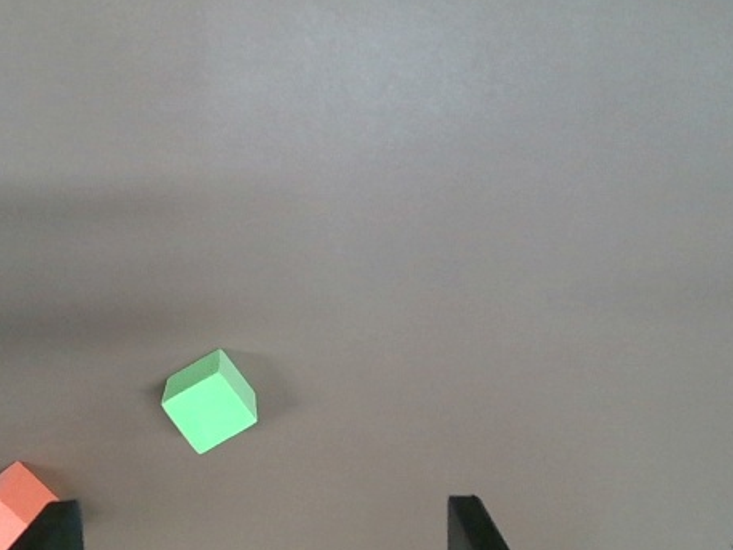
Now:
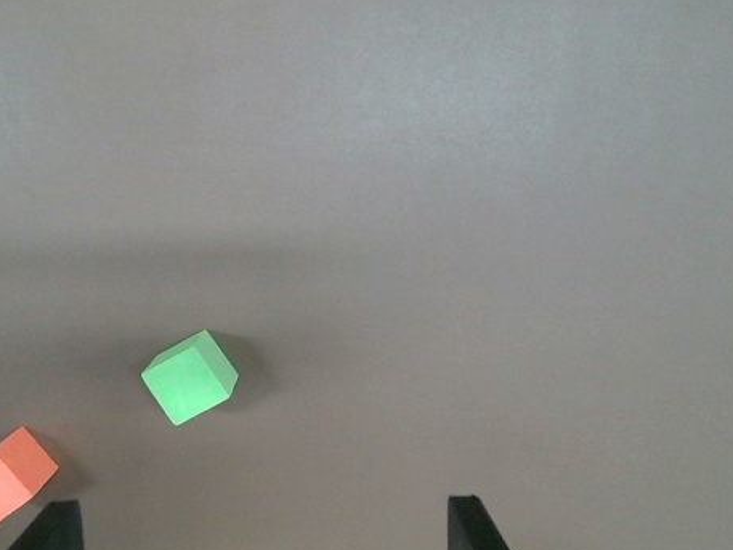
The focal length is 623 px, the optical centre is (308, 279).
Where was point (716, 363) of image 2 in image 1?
[708, 361]
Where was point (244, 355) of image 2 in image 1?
[263, 373]
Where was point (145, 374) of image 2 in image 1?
[165, 403]
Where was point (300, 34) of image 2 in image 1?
[324, 39]
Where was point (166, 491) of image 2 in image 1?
[177, 514]
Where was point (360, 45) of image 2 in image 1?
[385, 52]
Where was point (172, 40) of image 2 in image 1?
[184, 42]
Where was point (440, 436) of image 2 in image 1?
[455, 443]
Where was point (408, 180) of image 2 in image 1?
[431, 192]
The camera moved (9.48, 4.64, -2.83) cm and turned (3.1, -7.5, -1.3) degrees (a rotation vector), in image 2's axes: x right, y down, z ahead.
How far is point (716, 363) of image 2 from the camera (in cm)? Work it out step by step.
Match in image 1: (708, 361)
Lens distortion: small
Corrected for the turn = (708, 361) rotated by (-3.1, 7.5, 1.3) degrees = (837, 417)
Shift in x = 837 - 716 = 121 px
Pixels from centre = 837 - 308 = 529 px
Depth = (focal length · move right - pixels from centre · move ahead) / shift = (623 · 9.48 - 529 · (-2.83)) / 121 = (5906.04 - (-1497.07)) / 121 = 7403.11 / 121 = 61.2 cm
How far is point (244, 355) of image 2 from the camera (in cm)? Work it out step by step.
Match in image 1: (263, 373)
Lens distortion: small
Corrected for the turn = (263, 373) rotated by (-3.1, 7.5, 1.3) degrees = (342, 408)
Shift in x = 342 - 244 = 98 px
Pixels from centre = 342 - 308 = 34 px
Depth = (focal length · move right - pixels from centre · move ahead) / shift = (623 · 9.48 - 34 · (-2.83)) / 98 = (5906.04 - (-96.22)) / 98 = 6002.26 / 98 = 61.2 cm
